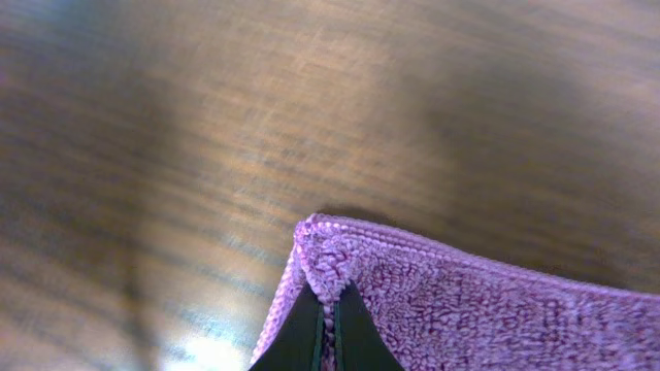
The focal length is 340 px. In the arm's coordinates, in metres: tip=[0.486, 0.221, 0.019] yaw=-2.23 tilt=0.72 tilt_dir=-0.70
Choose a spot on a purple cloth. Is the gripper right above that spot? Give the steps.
Purple cloth: at (472, 313)
Spot straight below the gripper: (324, 302)
Offset right in the picture: about 0.049 m
Offset up in the picture: about -0.003 m
Picture right, in the arm's axes = (cos(yaw), sin(yaw)) = (cos(-2.23), sin(-2.23)) = (-0.612, -0.790)
Picture up, in the arm's axes = (-sin(yaw), cos(yaw)) = (0.790, -0.612)
Move = offset right * picture right + offset up * picture up = 0.049 * (-0.612, -0.790) + (-0.003) * (0.790, -0.612) = (-0.032, -0.037) m
Target = tip + move = (0.486, 0.221) + (-0.032, -0.037) = (0.454, 0.184) m
Length of the move = sqrt((-0.032)^2 + (-0.037)^2) = 0.049 m
Lined up (within 0.02 m)? 0.049 >= 0.02, so no
